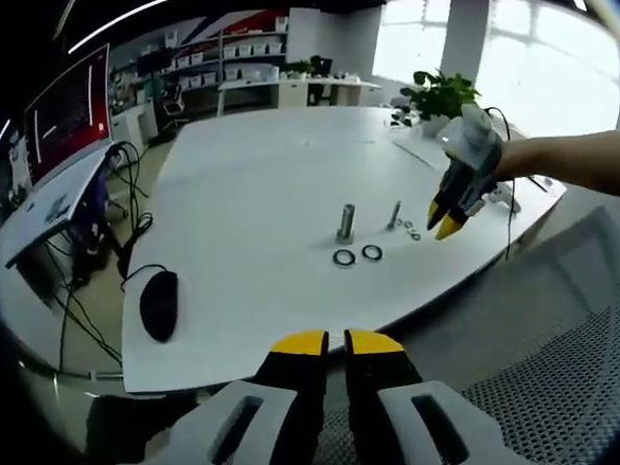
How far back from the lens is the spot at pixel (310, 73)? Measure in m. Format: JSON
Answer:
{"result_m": 2.998}
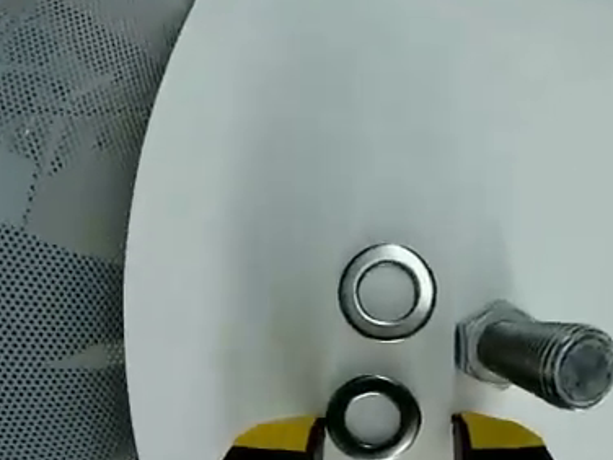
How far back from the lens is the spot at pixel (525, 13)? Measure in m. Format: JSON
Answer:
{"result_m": 0.146}
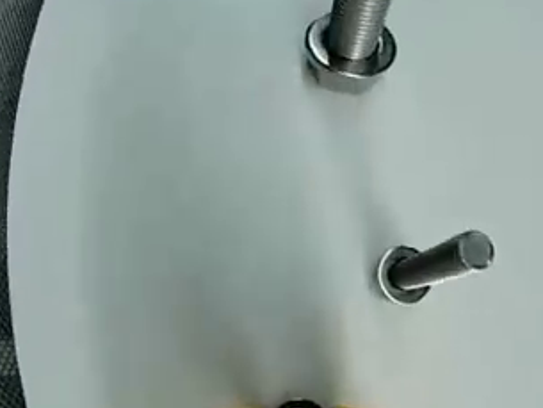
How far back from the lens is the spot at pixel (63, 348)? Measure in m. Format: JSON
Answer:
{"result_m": 0.127}
